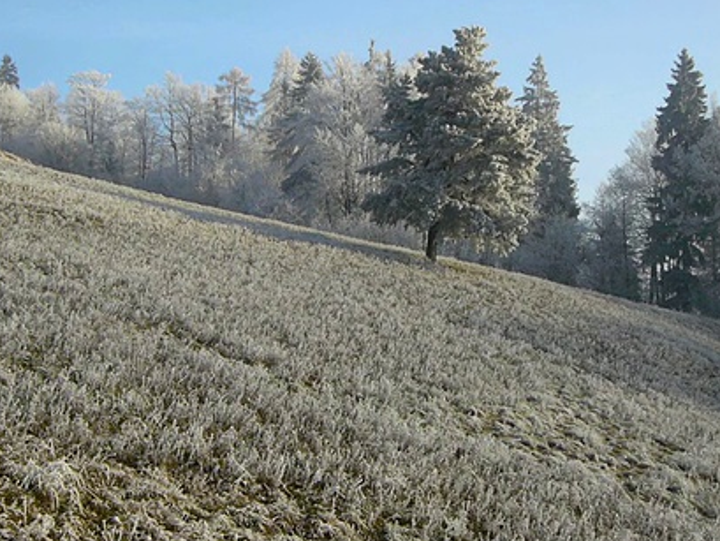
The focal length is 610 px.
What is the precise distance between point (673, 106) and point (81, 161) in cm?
6447

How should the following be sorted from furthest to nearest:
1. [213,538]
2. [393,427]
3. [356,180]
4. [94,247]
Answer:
[356,180]
[94,247]
[393,427]
[213,538]

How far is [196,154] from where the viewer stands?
231 ft

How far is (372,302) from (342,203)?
3251 cm

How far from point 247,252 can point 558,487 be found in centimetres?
1293

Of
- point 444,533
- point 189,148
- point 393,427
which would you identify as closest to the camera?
point 444,533

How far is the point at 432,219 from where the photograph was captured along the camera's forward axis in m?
23.3

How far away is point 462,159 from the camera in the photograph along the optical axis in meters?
24.0

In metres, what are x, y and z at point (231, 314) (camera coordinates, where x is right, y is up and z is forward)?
(-2.37, -0.81, 11.08)

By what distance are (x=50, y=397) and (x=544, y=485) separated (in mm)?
5476

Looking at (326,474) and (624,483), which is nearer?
(326,474)

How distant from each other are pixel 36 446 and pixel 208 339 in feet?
15.4

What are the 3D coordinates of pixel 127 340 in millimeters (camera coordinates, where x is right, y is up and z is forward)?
(-3090, -934, 7898)

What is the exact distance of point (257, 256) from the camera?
60.2 ft

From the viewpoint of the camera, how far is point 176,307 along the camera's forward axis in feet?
33.8

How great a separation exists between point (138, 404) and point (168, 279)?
688cm

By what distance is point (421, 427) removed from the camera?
8336 mm

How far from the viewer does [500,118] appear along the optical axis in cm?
2352

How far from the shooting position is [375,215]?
25.0 m

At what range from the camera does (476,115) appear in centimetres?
2346

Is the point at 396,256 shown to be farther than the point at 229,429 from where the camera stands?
Yes

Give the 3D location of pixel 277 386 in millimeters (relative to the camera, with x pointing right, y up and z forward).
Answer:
(-1099, -1534, 7963)

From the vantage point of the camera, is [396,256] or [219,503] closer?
[219,503]
